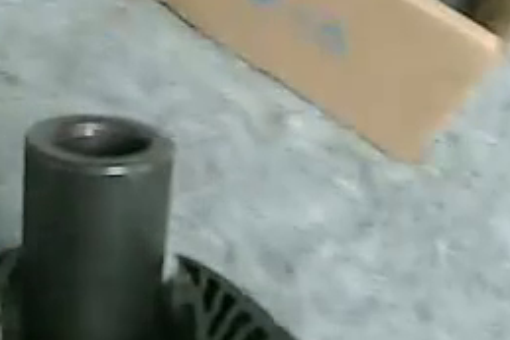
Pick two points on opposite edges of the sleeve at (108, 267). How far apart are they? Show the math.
Real size ~ 1.8 cm
Edges: (21, 261), (165, 272)
Size in pixels = sqrt((165 - 21)**2 + (272 - 261)**2) = 144 px
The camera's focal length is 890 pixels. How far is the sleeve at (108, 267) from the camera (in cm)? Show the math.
Depth = focal length * real size / size in pixels = 890 * 1.8 / 144 = 11.1 cm
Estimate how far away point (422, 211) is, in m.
0.249
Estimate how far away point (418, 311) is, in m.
0.227
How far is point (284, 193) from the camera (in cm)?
24.0
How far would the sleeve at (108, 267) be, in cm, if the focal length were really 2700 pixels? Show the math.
Depth = focal length * real size / size in pixels = 2700 * 1.8 / 144 = 33.8 cm
